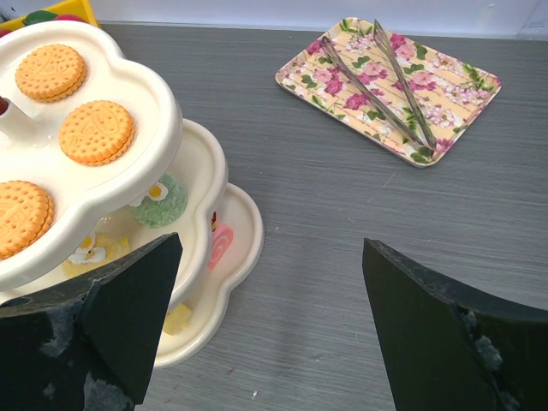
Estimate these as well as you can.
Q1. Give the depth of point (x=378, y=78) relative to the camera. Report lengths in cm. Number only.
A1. 54.1

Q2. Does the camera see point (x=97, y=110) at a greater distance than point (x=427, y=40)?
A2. No

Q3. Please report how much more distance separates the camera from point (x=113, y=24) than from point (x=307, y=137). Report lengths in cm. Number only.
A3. 20.9

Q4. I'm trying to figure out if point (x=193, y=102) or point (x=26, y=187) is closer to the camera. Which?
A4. point (x=26, y=187)

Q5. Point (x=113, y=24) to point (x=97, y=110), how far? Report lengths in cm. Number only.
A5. 63.6

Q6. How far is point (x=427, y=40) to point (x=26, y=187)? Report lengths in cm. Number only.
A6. 63.2

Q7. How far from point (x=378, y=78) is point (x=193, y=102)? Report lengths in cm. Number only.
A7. 30.9

